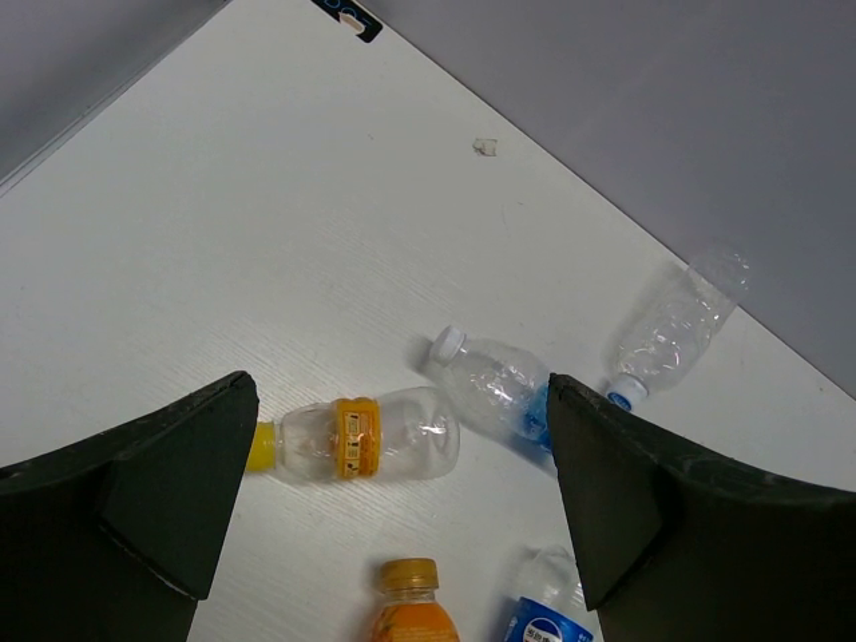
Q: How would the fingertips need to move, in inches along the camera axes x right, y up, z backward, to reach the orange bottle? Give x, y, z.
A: [0.0, -6.7, -7.3]
